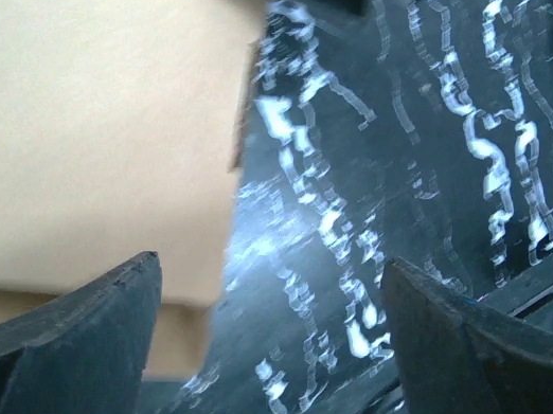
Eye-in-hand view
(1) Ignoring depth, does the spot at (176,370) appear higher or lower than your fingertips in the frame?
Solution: In the frame, the spot at (176,370) appears lower than the fingertips.
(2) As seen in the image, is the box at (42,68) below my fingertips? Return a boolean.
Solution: False.
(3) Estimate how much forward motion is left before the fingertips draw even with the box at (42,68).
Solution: It's 7.3cm.
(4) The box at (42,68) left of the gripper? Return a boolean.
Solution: True
